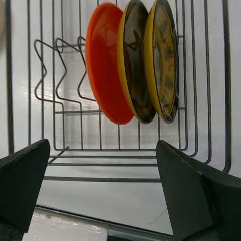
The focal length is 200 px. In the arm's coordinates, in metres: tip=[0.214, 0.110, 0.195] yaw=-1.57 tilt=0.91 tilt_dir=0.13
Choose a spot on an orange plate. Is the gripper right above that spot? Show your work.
Orange plate: pixel (107, 66)
Going straight down, the gripper lands at: (124, 134)
Error right in the picture ≈ -0.008 m
Error up in the picture ≈ 0.082 m
Picture right, in the arm's axes = (cos(yaw), sin(yaw)) = (cos(-1.57), sin(-1.57)) = (0.001, -1.000)
Picture up, in the arm's axes = (-sin(yaw), cos(yaw)) = (1.000, 0.001)
Move = error right × picture right + error up × picture up = -0.008 × (0.001, -1.000) + 0.082 × (1.000, 0.001) = (0.082, 0.008) m
Target = tip + move = (0.214, 0.110) + (0.082, 0.008) = (0.296, 0.118) m
Length of the move = √(0.082² + 0.008²) = 0.082 m
Lined up (within 0.02 m)? 0.082 ≥ 0.02, so no
